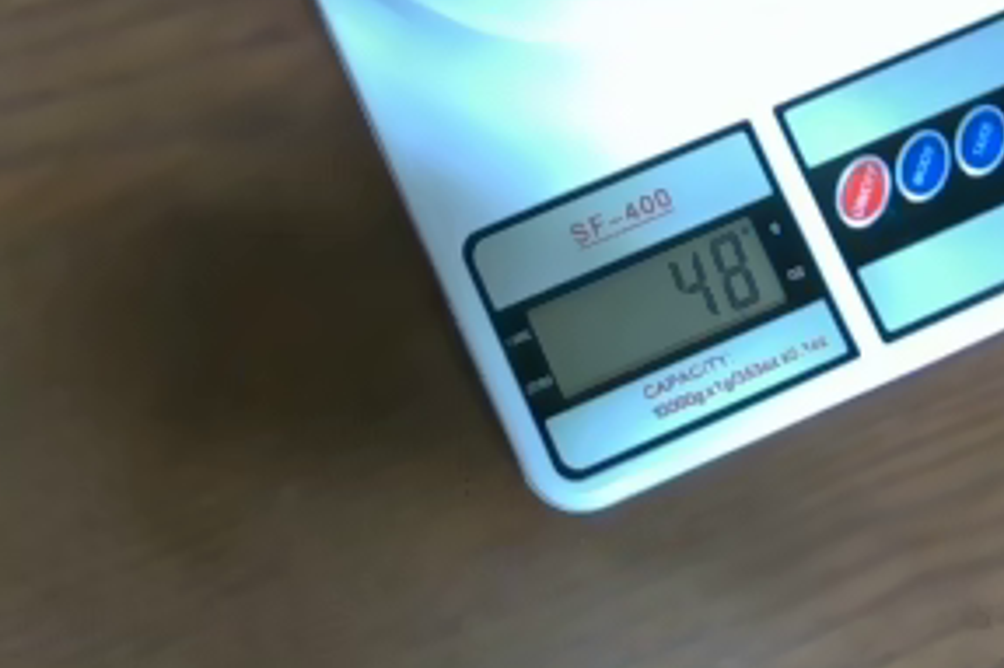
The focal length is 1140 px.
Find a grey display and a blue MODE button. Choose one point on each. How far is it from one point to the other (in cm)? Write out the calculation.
Grey display: at (690, 288), depth ~ 23.6 cm
Blue MODE button: at (984, 131), depth ~ 24.2 cm
Offset in the image plane ~ 7.2 cm
Depth offset = 24.2 - 23.6 = 0.6 cm
Straight-line distance = sqrt(offset in the image plane**2 + depth offset**2) = sqrt(7.2**2 + 0.6**2) = 7.2 cm
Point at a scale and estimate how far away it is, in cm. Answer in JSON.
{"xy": [767, 166], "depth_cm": 24.0}
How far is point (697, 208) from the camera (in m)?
0.24
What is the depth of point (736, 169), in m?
0.24
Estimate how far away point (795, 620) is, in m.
0.24
